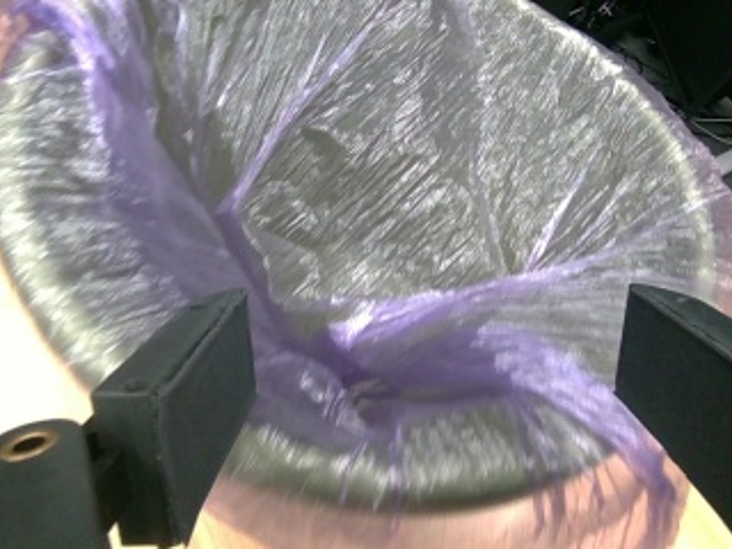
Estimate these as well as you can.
the spot at pixel [62, 323] camera depth (cm) ... 11
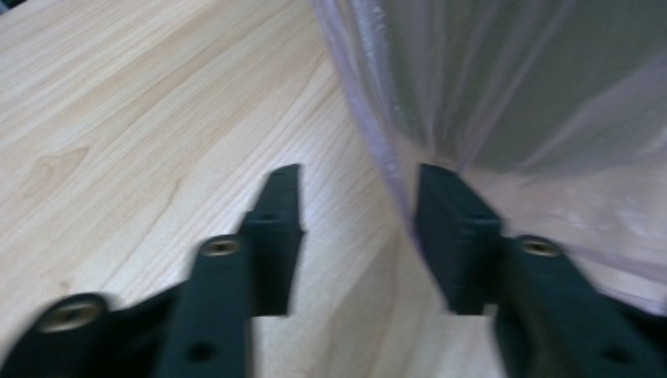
the spot at pixel [158, 274] camera depth (cm) ... 15
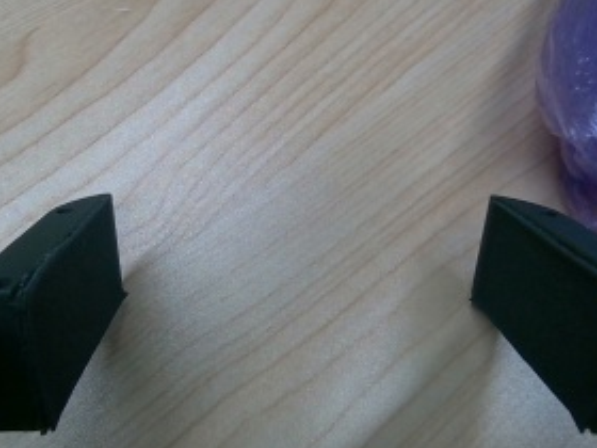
the spot at pixel [440, 103] camera depth (cm) ... 13
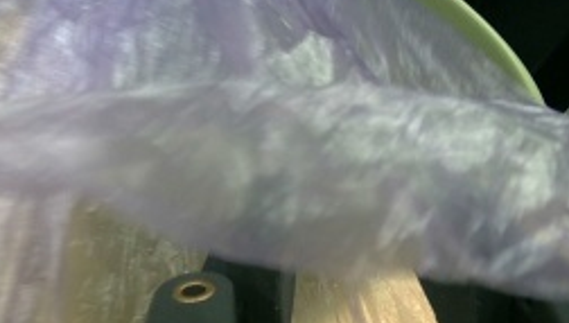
the spot at pixel [497, 64] camera depth (cm) ... 24
